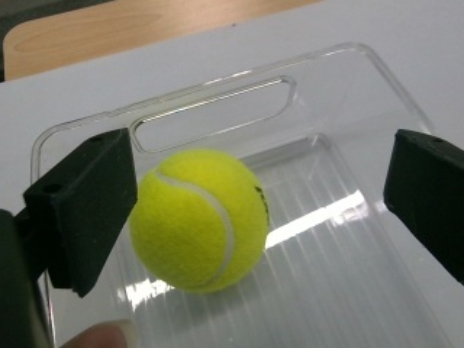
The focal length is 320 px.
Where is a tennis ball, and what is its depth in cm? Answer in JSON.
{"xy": [199, 215], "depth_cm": 12.9}
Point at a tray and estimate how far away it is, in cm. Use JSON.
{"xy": [305, 115], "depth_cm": 21.7}
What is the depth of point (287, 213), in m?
0.186
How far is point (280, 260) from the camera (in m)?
0.173
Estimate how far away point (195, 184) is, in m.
0.131
